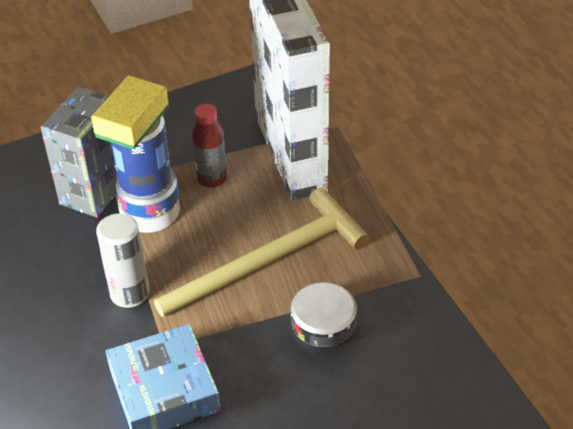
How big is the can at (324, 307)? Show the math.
Physical size ~ 8.6 cm
Endpoints: (324, 282), (324, 346)
Size in pixels = 346 - 282 = 64 px
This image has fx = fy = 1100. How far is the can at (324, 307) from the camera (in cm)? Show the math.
Depth = focal length * physical size / size in pixels = 1100 * 8.6 / 64 = 147.8 cm
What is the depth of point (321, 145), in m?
1.532
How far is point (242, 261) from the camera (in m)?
1.483
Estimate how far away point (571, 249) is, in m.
2.470
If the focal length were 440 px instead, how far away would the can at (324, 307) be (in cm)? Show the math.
Depth = focal length * physical size / size in pixels = 440 * 8.6 / 64 = 59.1 cm
